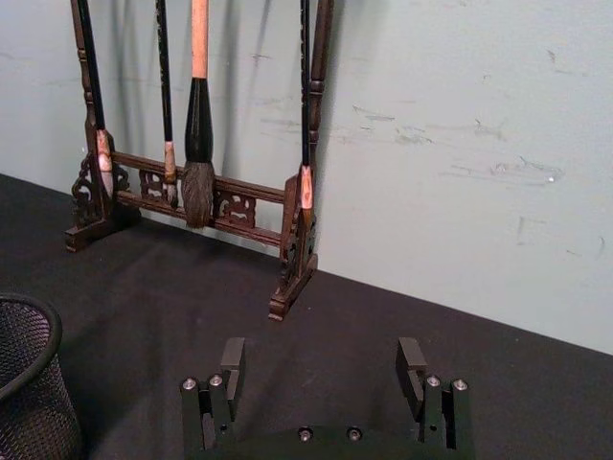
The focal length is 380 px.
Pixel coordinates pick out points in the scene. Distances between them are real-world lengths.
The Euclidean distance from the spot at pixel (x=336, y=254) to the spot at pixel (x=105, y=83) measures 344 mm.
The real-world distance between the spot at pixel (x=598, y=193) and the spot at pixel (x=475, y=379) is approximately 179 mm.
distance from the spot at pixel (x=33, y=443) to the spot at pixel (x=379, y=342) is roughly 250 mm
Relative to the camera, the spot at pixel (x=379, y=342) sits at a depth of 334 mm.
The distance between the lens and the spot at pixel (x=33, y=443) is 174 mm.
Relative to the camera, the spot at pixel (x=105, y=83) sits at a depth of 452 mm.
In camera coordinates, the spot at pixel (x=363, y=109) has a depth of 347 mm.
